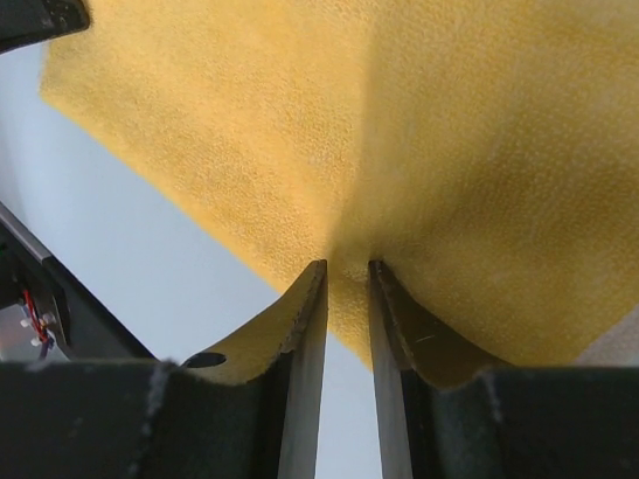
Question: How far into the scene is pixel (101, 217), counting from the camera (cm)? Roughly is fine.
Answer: It's roughly 31 centimetres from the lens.

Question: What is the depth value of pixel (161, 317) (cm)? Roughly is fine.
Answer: The depth is 30 centimetres.

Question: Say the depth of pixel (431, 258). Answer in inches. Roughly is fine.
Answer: 5 inches, roughly.

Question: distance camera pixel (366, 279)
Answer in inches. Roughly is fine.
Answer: Close to 6 inches.

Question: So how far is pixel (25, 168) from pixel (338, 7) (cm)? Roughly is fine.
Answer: They're about 36 centimetres apart.

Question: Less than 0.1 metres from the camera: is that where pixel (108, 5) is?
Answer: Nope.

